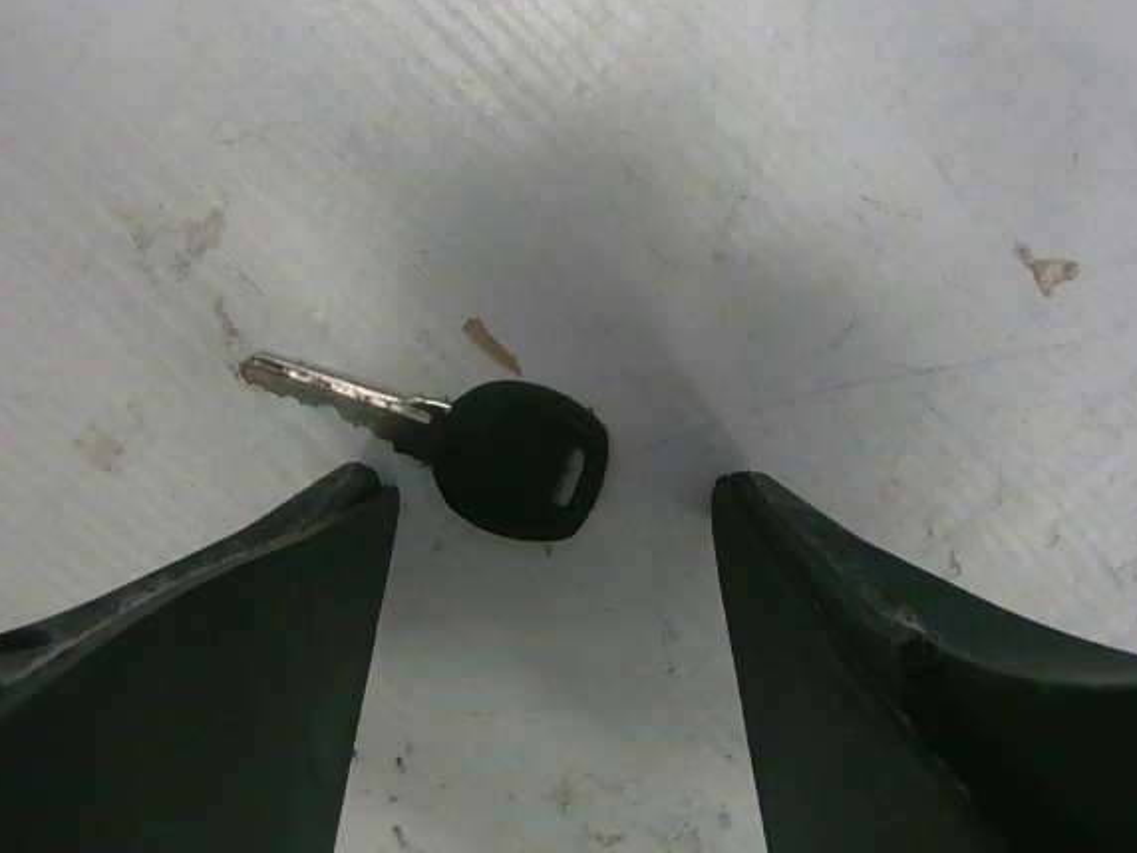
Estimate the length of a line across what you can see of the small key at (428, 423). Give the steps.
Physical size ≈ 6.3 cm
Opposite edges: (255, 354), (597, 491)
Size in the image = √((597 - 255)² + (491 - 354)²) = 368 px
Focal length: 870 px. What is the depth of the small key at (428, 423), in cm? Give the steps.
Distance = focal length · physical size / size in the image = 870 · 6.3 / 368 = 14.9 cm
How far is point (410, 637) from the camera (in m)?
0.16
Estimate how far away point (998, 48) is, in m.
0.13
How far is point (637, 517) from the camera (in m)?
0.15
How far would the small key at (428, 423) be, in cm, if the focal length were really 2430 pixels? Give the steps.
Distance = focal length · physical size / size in the image = 2430 · 6.3 / 368 = 41.6 cm
